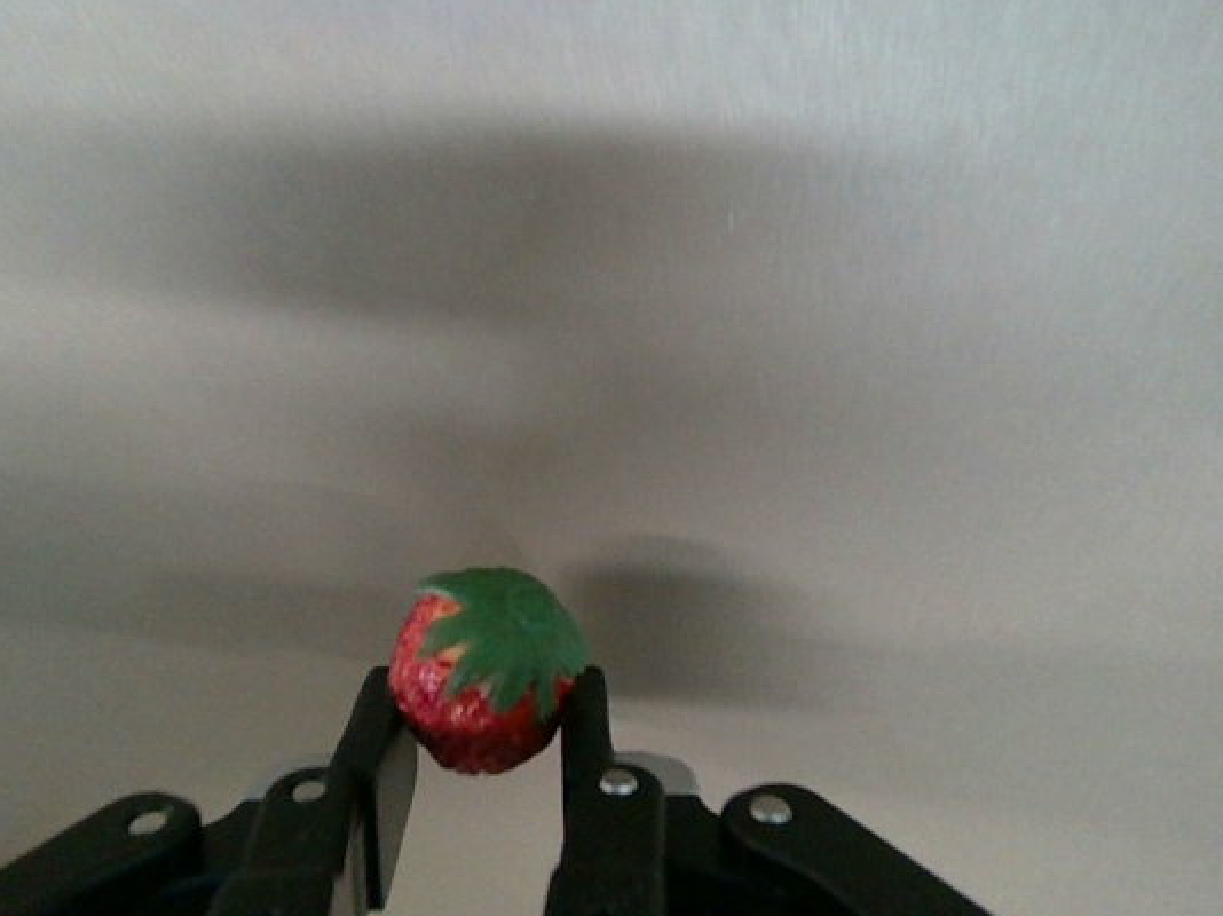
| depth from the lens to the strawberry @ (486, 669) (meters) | 0.140 |
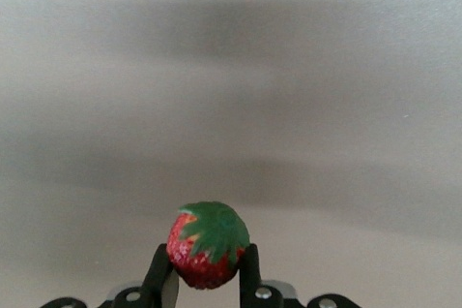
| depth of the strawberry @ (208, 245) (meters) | 0.137 |
